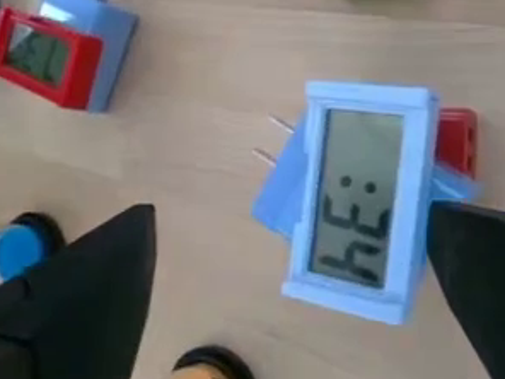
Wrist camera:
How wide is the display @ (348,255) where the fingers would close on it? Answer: 2.0 centimetres.
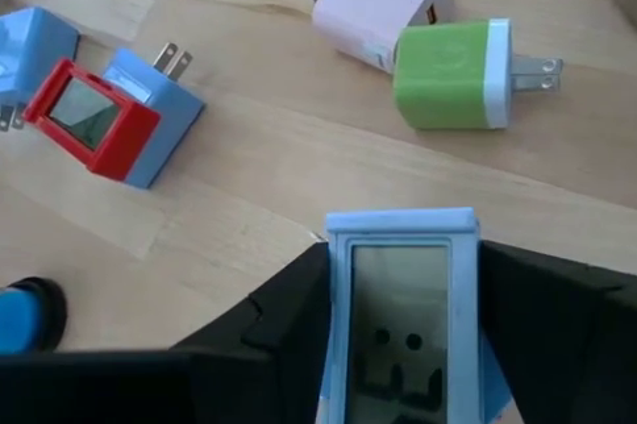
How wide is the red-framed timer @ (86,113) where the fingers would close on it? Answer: 3.4 centimetres.
